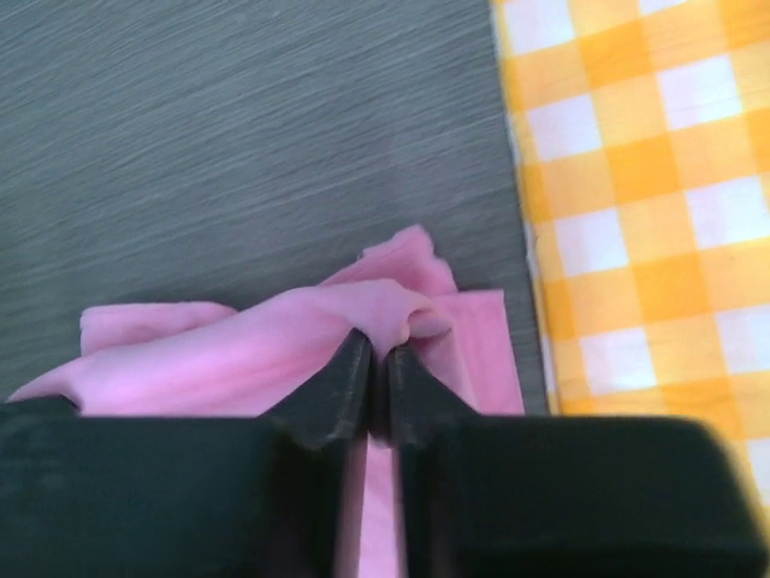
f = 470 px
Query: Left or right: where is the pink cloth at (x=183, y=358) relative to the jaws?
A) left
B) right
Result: A
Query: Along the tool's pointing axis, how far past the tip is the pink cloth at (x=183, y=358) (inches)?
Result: 0.6 inches.
